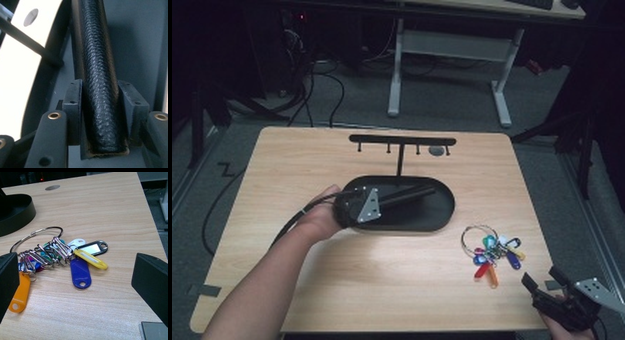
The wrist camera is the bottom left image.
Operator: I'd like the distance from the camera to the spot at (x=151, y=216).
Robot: 27.0 cm
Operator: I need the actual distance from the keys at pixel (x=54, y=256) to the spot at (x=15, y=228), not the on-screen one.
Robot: 14.2 cm
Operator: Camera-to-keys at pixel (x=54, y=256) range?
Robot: 19.8 cm
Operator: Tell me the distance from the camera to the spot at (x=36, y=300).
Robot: 16.4 cm
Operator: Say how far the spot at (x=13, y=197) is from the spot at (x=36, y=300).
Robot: 32.1 cm
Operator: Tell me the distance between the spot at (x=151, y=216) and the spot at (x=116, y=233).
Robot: 7.3 cm
